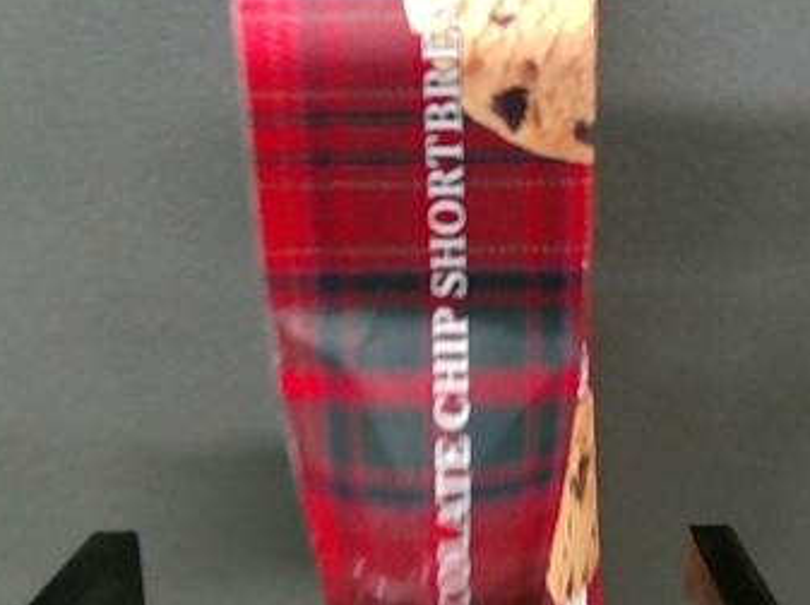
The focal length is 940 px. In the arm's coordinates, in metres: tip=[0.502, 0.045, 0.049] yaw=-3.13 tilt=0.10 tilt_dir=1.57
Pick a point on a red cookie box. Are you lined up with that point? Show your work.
Red cookie box: at (419, 248)
Going straight down, the gripper lands at: (406, 531)
Offset right in the image ≈ 0.005 m
Offset up in the image ≈ 0.060 m
Image right, in the arm's axes = (cos(yaw), sin(yaw)) = (cos(-3.13), sin(-3.13)) = (-1.000, -0.012)
Image up, in the arm's axes = (-sin(yaw), cos(yaw)) = (0.012, -1.000)
Move = offset right · image right + offset up · image up = 0.005 · (-1.000, -0.012) + 0.060 · (0.012, -1.000) = (-0.004, -0.060) m
Target = tip + move = (0.502, 0.045) + (-0.004, -0.060) = (0.498, -0.015) m
Length of the move = √((-0.004)² + (-0.060)²) = 0.060 m
Lined up (within 0.02 m)? 0.060 ≥ 0.02, so no
